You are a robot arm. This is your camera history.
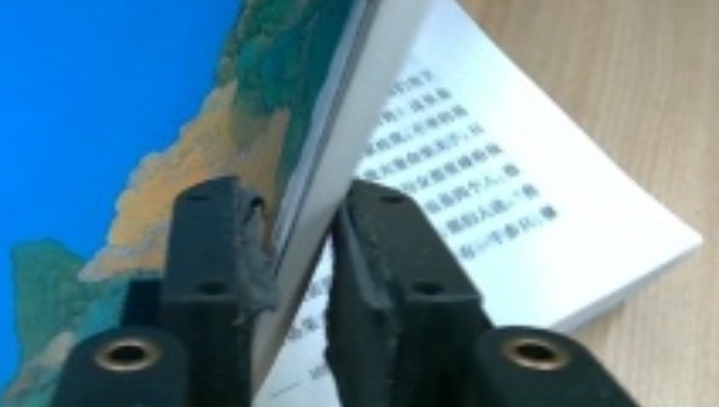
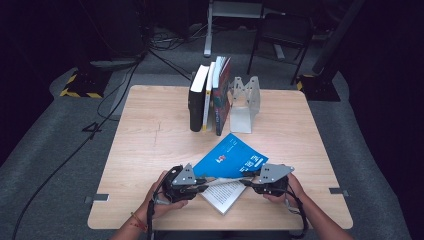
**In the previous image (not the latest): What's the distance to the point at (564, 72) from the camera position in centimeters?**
23.0

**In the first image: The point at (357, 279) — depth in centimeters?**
8.9

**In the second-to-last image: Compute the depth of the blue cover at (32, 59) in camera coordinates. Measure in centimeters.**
19.7

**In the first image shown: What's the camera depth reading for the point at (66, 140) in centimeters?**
18.4

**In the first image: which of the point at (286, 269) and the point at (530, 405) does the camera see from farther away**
point at (286, 269)

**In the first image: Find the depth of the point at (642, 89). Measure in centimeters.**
23.0

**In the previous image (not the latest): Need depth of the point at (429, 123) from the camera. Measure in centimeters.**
17.5

